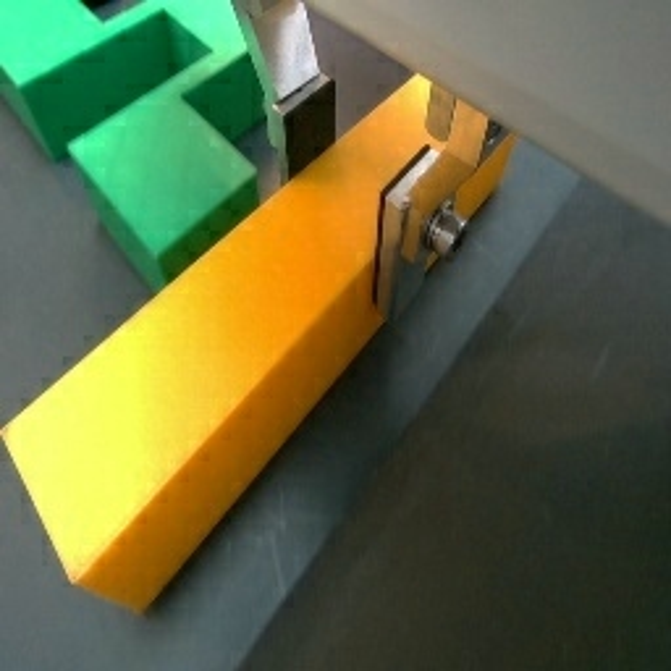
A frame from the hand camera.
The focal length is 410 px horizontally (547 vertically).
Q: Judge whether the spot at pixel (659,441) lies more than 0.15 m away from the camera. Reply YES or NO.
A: NO
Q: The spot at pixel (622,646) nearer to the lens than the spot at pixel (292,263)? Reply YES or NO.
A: YES
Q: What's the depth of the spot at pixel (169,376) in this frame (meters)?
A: 0.104 m or so.
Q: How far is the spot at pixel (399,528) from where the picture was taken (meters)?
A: It's 0.106 m away.
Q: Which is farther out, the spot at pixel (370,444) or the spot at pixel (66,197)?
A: I'd go with the spot at pixel (66,197).
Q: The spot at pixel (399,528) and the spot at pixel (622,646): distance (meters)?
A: 0.051 m or so.
